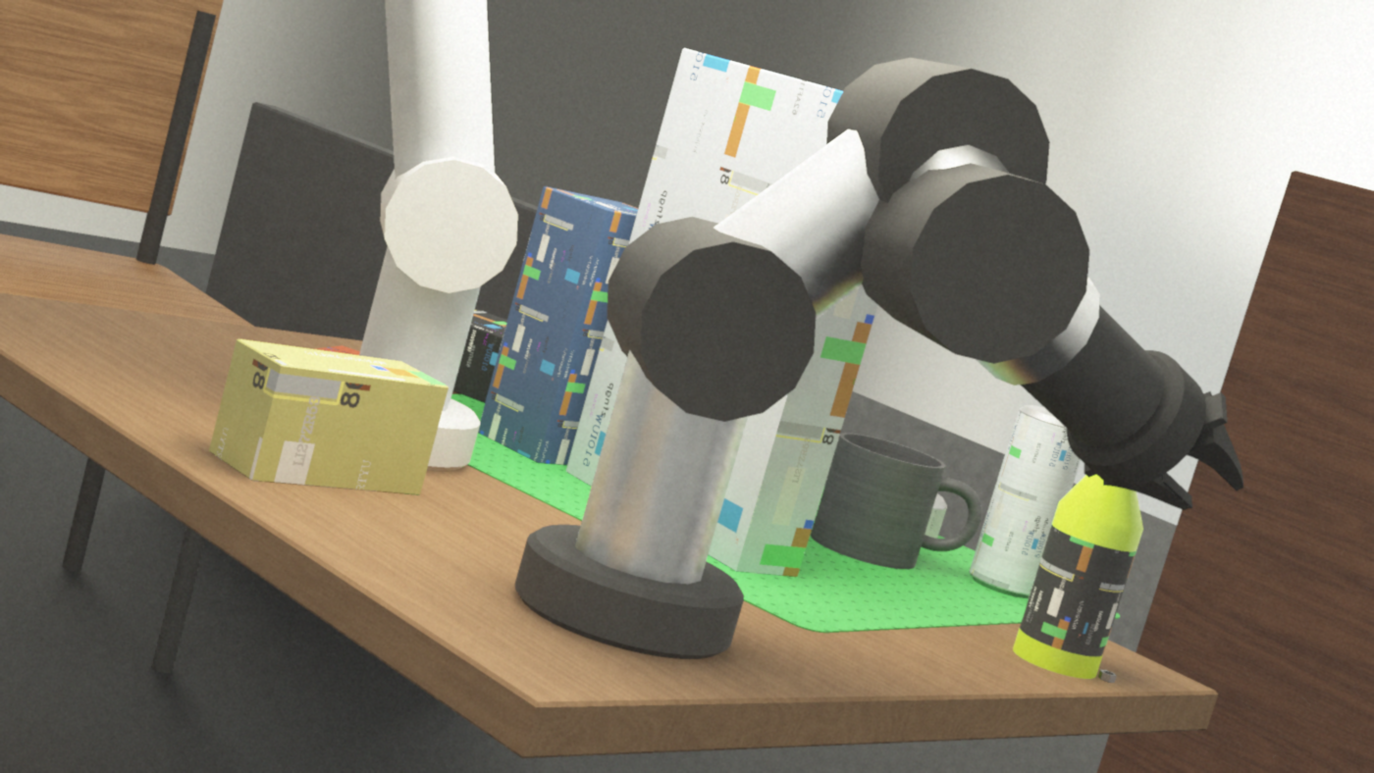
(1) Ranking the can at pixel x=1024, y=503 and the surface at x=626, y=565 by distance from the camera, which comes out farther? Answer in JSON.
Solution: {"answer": "can at pixel x=1024, y=503"}
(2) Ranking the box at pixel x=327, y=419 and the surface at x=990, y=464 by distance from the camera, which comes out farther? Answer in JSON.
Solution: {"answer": "surface at x=990, y=464"}
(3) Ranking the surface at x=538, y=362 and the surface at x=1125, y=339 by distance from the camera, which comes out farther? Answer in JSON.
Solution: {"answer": "surface at x=538, y=362"}
